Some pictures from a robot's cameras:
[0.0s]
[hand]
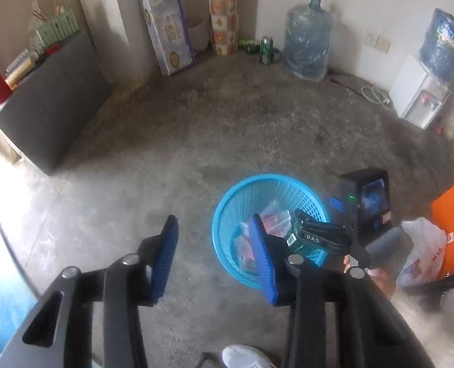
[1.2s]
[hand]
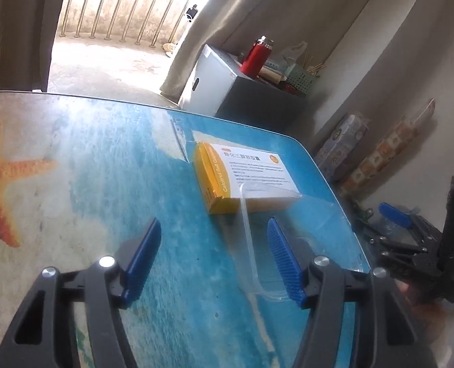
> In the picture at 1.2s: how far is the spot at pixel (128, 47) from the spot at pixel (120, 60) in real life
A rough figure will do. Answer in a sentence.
I get 0.35 m.
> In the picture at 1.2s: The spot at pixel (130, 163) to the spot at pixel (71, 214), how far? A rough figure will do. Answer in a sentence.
The distance is about 0.08 m.
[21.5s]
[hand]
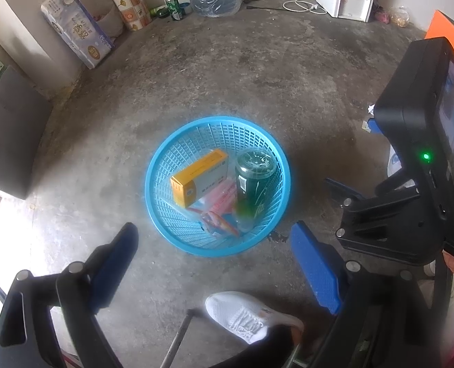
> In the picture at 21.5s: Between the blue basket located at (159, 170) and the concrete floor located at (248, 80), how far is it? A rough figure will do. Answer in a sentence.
That's roughly 0.49 m.
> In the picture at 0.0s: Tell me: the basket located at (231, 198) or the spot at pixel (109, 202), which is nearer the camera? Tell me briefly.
The basket located at (231, 198), by the look of it.
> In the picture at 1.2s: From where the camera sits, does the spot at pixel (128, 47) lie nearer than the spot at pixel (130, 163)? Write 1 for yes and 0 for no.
0
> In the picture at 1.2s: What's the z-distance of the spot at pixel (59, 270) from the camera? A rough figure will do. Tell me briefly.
0.11 m from the camera.
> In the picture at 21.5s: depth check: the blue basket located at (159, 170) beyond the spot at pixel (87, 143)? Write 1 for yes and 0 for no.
0
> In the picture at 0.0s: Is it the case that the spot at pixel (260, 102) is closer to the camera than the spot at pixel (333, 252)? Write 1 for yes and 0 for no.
0
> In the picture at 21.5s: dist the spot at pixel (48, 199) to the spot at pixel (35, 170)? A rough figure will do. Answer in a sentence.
I'd say 0.23 m.
